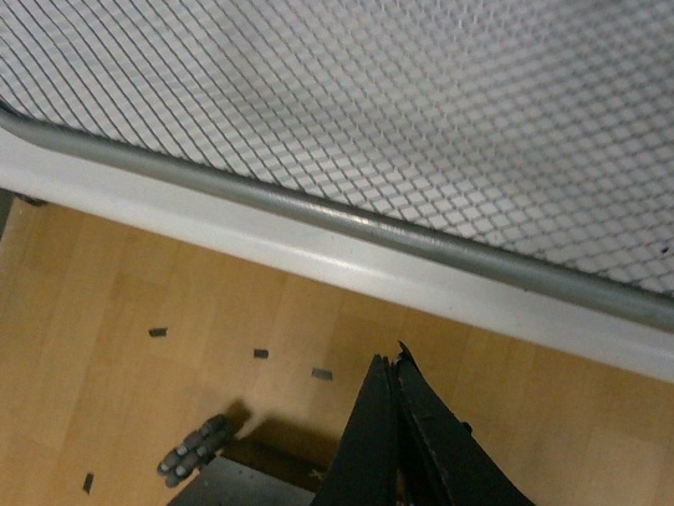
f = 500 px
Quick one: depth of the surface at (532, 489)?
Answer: The depth is 85.3 centimeters.
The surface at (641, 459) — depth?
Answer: I'd say 82.3 centimeters.
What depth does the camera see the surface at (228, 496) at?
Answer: 82.5 centimeters or so.
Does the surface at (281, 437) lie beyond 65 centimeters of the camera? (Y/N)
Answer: Y.
